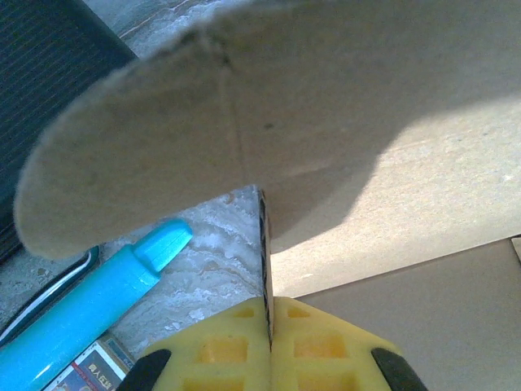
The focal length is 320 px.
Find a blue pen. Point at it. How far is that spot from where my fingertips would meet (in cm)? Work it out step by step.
Where the fingertips would meet: at (269, 316), depth ≈ 9.3 cm
Blue pen: at (90, 302), depth ≈ 19.0 cm
Ahead = object depth − fingertip depth = 19.0 − 9.3 = 9.7 cm
Right of the fingertips ≈ -10.6 cm
Down from the fingertips ≈ 2.9 cm
Distance = √(ahead² + right² + down²) = √(9.7² + (-10.6)² + 2.9²) = 14.7 cm
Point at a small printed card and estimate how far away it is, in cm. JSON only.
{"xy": [90, 371], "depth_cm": 19.4}
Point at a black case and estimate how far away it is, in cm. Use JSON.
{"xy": [41, 81], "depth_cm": 17.4}
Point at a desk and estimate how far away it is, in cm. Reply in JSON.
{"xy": [204, 261], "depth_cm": 22.6}
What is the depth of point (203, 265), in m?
0.23
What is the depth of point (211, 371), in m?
0.06
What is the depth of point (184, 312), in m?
0.22
